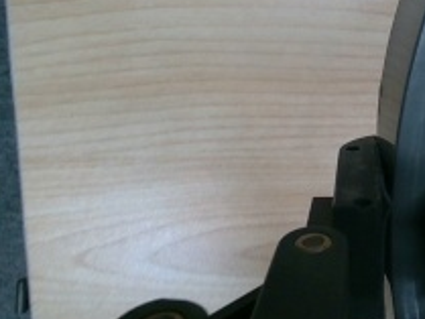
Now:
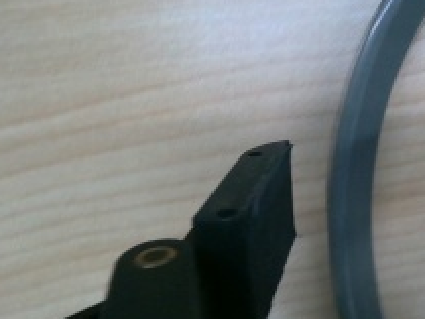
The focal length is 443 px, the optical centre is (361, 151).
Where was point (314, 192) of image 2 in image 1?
[362, 66]
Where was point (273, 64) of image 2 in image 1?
out of view
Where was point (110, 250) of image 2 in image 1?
[214, 80]
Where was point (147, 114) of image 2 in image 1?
out of view
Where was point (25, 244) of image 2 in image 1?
[150, 64]
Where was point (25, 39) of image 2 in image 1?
out of view
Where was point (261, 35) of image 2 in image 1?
out of view
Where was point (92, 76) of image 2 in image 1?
out of view
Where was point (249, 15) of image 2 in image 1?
out of view
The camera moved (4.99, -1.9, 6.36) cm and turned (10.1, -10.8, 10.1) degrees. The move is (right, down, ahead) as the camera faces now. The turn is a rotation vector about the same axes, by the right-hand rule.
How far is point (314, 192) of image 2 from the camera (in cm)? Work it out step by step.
Same point in image 1: (362, 66)
Lens distortion: small
With the camera's turn undone = (362, 66) rotated by (-10.1, 10.8, -10.1) degrees = (437, 138)
Disparity in x = 437 − 314 = 123 px
Pixels from centre = 437 − 361 = 76 px
Depth = (focal length × move right − pixels from centre × move ahead) ÷ disparity = (443 × 4.99 − 76 × 6.36) ÷ 123 = (2210.57 − 483.36) ÷ 123 = 1727.21 ÷ 123 = 14.0 cm
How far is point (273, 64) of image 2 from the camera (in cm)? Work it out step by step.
Same point in image 1: out of view, so can't triangulate
Depth by eye ≈ 14.1 cm
